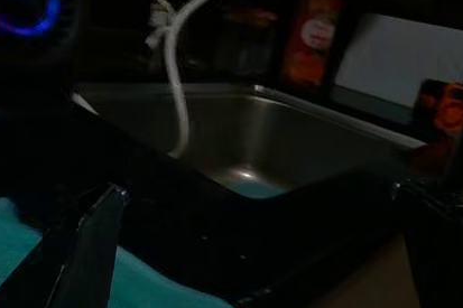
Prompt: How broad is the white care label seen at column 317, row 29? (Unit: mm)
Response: Approx. 67 mm.

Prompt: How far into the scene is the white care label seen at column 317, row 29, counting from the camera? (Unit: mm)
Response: Approx. 924 mm.

